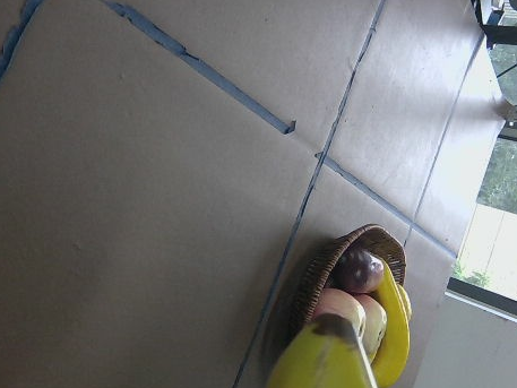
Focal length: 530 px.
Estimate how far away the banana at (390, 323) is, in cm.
68.7
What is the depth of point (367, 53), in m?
0.66
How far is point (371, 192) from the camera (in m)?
0.77
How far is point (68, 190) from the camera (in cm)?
35.6
